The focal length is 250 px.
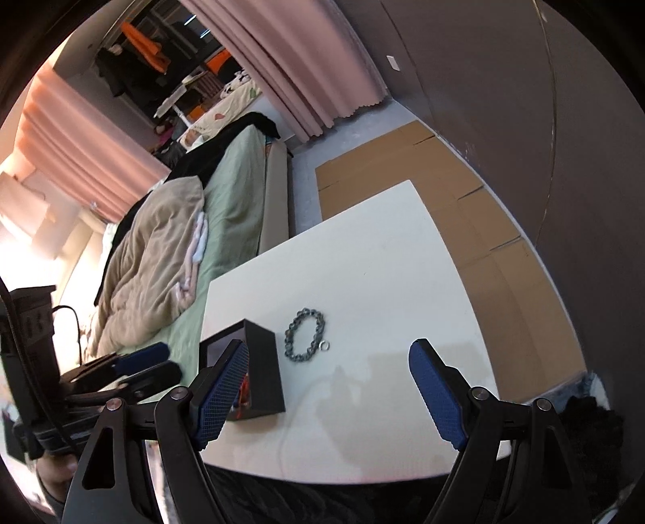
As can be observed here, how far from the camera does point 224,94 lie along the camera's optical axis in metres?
1.367

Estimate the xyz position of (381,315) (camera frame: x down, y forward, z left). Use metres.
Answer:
(0.042, 0.268, -0.061)

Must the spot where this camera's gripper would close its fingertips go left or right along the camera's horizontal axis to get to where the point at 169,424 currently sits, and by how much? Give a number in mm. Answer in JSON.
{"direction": "left", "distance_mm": 49}

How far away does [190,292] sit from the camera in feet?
1.720

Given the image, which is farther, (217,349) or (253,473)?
(217,349)

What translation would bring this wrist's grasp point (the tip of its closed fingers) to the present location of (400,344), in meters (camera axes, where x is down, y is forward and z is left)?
(0.033, 0.111, -0.075)

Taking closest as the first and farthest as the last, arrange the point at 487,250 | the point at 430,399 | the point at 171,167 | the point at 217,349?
the point at 430,399, the point at 217,349, the point at 487,250, the point at 171,167

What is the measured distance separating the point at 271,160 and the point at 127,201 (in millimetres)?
1644

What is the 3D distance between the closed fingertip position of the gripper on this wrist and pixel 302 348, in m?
0.186

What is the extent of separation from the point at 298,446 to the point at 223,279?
351 millimetres

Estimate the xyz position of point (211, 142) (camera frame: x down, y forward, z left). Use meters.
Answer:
(-0.727, 1.095, 0.621)

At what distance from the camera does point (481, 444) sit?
1.91 inches

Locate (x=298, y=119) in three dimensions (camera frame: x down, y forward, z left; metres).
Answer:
(-1.036, 1.392, 0.185)

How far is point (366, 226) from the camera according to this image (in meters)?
0.341

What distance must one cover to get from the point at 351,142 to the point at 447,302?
138.5 centimetres

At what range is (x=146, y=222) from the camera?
0.680 metres

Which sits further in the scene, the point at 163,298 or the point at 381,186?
the point at 381,186

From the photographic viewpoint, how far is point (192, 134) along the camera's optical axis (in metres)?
1.415

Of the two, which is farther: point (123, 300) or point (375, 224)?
point (123, 300)

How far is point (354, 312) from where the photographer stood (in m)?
0.288

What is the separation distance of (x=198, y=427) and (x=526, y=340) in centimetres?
71.3

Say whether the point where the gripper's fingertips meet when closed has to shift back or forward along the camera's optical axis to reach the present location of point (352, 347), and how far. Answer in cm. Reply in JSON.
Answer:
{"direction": "forward", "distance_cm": 14.0}

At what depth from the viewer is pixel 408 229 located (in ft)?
0.978

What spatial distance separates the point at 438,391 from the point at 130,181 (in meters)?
2.395

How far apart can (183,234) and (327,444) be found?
669 mm

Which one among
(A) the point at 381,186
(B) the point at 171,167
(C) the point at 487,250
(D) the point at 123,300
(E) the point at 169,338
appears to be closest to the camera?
(E) the point at 169,338

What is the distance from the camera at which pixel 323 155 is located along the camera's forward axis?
1.412m
